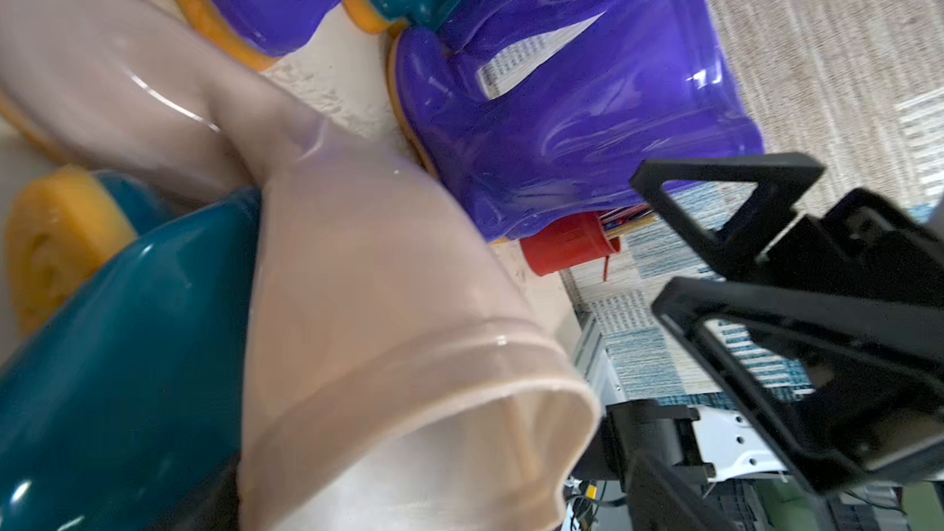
> Which side of the purple boot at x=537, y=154, right or left from the camera's view, can a gripper come in from sideways with no risk of bumping the orange-yellow sole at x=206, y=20?
Right.
> Numbering the items starting from the image's right edge, which gets number 1, the purple boot or the orange-yellow sole?
The purple boot.
